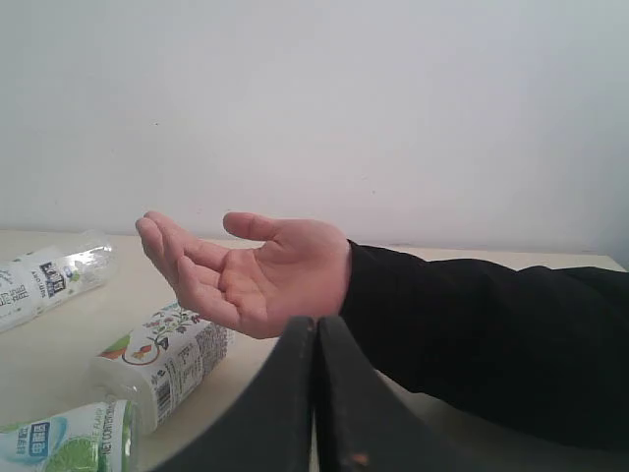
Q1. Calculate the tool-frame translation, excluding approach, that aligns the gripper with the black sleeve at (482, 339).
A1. right: 10.1 centimeters, down: 9.6 centimeters

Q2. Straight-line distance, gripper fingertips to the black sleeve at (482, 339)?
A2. 20.0 centimeters

